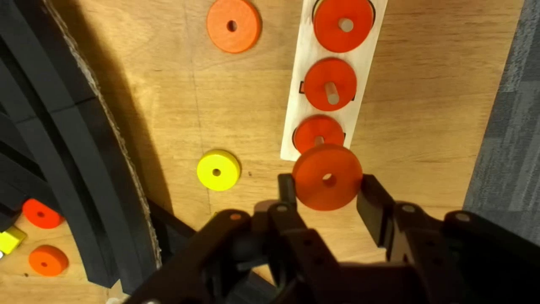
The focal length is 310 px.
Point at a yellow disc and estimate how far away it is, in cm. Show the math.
Location: (218, 170)
Endpoints: (197, 170), (240, 170)
Size in the image = 240 - 197 = 43 px
Physical size ≈ 3.8 cm
Distance from the camera = focal length * physical size / size in the image = 310 * 3.8 / 43 = 27.4 cm
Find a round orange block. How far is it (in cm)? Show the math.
Location: (325, 198)
Endpoints: (293, 177), (362, 177)
Size in the image = 362 - 293 = 69 px
Physical size ≈ 3.6 cm
Distance from the camera = focal length * physical size / size in the image = 310 * 3.6 / 69 = 16.2 cm
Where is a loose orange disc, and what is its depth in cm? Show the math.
Location: (233, 26)
Endpoints: (206, 26), (260, 26)
Size in the image = 260 - 206 = 54 px
Physical size ≈ 3.8 cm
Distance from the camera = focal length * physical size / size in the image = 310 * 3.8 / 54 = 21.8 cm
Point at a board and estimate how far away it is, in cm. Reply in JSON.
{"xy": [290, 142], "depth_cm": 26.0}
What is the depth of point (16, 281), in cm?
36.5
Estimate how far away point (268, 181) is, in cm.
28.1
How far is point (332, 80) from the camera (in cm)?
22.2
